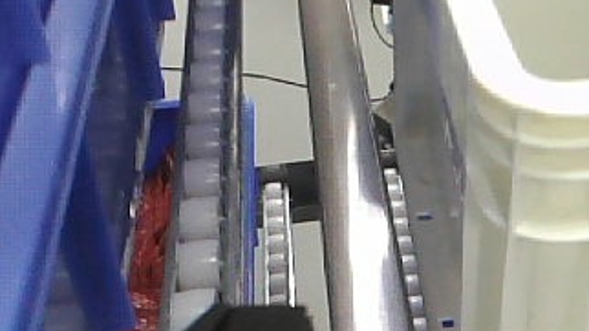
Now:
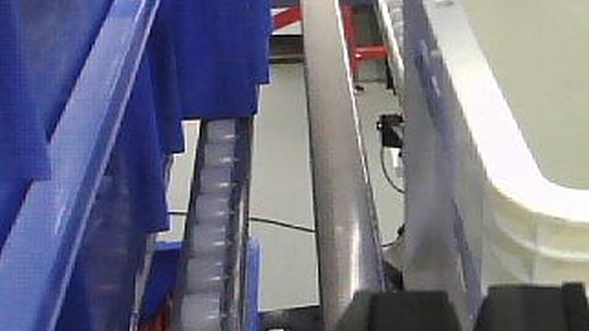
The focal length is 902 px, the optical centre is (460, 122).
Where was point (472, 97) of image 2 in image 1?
out of view
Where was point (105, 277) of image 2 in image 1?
[106, 142]
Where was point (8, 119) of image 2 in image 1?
[3, 5]
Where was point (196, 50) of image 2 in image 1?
out of view
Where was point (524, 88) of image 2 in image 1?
out of view
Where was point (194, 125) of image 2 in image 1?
out of view
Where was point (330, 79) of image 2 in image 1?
out of view
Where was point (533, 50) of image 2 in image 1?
out of view
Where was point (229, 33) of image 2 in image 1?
out of view
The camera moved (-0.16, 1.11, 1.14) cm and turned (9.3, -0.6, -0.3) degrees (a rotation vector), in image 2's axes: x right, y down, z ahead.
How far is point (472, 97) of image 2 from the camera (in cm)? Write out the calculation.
In image 1: out of view, so can't triangulate
Estimated depth ≈ 28.0 cm
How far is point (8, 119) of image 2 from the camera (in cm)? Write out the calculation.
In image 1: (3, 5)
Lens distortion: small
Corrected for the turn = (3, 5) rotated by (-9.3, 0.6, 0.3) degrees = (19, 150)
Parallax in y = 150 - 119 = 31 px
Pixels from centre = 150 - 122 = 28 px
Depth = (focal length · move down - pixels from centre · move ahead) / parallax = (902 · 1.11 - 28 · 1.14) / 31 = (1001.22 - 31.92) / 31 = 969.3 / 31 = 31.3 cm
